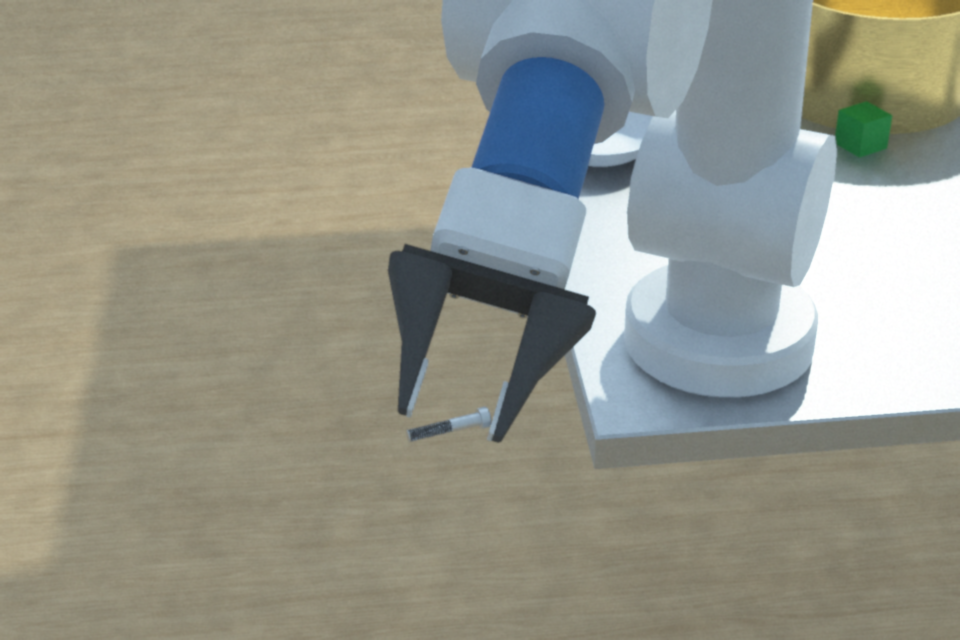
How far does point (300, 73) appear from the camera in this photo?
318.8cm

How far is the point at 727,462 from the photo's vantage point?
6.741 ft

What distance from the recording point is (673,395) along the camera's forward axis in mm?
1014

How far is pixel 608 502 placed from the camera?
1.987m

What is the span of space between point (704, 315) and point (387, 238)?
162.1cm

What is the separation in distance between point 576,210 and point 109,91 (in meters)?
2.641

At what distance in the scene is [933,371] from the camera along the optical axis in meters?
1.033

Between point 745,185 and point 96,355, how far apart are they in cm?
158.0

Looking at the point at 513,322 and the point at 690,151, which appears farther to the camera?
the point at 513,322

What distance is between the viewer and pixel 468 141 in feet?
9.519

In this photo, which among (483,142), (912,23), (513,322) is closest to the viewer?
(483,142)

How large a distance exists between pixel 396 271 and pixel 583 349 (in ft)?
1.405

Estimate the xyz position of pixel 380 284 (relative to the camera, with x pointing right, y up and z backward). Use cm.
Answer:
(-17.1, 6.1, -246.1)

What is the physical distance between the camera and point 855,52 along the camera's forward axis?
1306 mm

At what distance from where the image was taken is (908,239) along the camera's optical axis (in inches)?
46.68

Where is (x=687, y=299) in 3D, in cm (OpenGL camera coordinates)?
(14.7, 1.4, -101.0)

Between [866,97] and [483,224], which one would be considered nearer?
[483,224]
